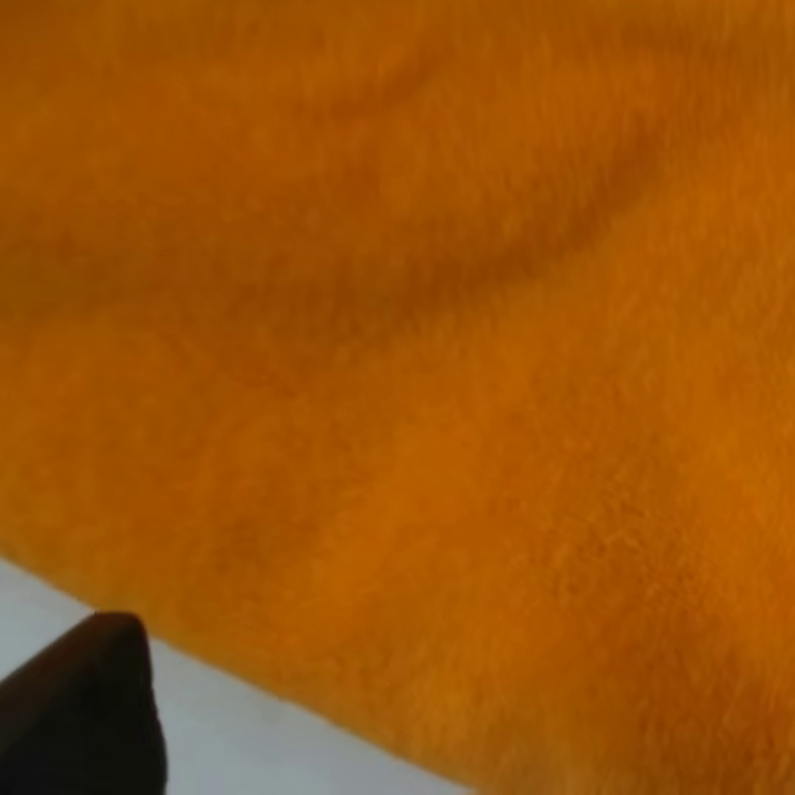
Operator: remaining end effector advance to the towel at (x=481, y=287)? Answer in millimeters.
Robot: 82 millimeters
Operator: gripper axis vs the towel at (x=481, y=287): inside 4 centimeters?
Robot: Yes
